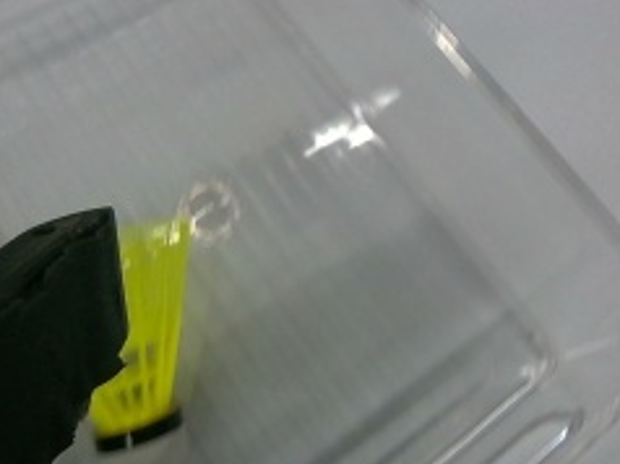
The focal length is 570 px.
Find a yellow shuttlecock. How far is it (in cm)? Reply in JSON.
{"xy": [131, 413], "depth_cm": 18.7}
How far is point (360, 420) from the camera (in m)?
0.203
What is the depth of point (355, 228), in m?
0.227
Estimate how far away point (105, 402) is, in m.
0.186
